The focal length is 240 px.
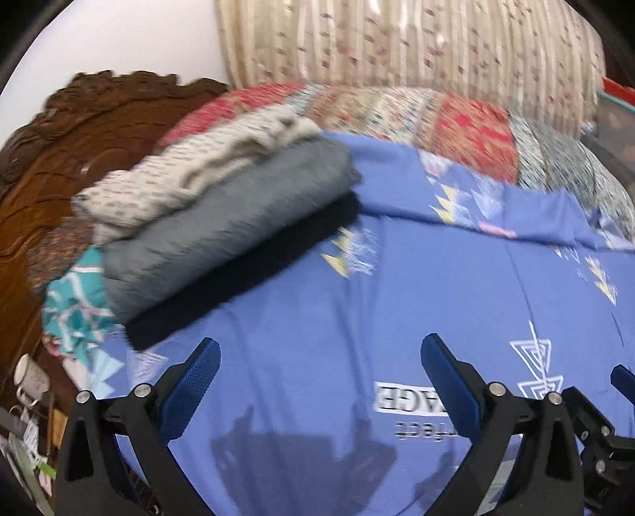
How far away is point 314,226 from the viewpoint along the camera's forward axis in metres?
0.412

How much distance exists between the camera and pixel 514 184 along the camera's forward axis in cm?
41.0

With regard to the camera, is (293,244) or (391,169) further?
(391,169)

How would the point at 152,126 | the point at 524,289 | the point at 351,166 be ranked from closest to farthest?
1. the point at 524,289
2. the point at 351,166
3. the point at 152,126

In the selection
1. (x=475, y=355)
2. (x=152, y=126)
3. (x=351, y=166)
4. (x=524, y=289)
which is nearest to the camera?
(x=475, y=355)

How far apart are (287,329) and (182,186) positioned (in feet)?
0.812

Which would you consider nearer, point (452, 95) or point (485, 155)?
point (485, 155)

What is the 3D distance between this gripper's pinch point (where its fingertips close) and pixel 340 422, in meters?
0.147

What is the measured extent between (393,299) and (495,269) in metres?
0.203

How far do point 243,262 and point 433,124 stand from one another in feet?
1.835

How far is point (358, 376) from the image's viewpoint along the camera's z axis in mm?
249

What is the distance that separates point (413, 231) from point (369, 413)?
1.084ft

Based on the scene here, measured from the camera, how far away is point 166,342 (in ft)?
1.043

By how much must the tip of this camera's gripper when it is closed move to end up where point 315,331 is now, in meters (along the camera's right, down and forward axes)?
(-0.003, 0.043, 0.172)

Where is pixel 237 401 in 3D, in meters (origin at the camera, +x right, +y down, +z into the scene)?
(-0.093, 0.150, 0.240)

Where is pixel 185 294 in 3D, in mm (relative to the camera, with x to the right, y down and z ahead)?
(-199, 37, 325)

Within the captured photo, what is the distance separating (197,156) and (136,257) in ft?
0.599

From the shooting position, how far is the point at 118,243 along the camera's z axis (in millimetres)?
272

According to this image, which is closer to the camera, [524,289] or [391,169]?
[524,289]

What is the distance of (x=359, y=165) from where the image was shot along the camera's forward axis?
1.699 feet

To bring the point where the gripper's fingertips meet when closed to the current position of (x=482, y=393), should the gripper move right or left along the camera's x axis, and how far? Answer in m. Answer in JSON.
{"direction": "right", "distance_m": 0.056}

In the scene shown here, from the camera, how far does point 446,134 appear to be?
473 mm

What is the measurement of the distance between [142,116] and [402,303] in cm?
104.9

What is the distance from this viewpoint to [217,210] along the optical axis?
0.316 m

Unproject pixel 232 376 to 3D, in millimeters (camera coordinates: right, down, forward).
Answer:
(-105, 130, 265)

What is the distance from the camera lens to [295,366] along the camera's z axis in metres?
0.269

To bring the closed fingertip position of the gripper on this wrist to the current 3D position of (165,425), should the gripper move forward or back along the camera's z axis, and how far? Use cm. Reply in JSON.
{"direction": "back", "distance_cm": 7.4}
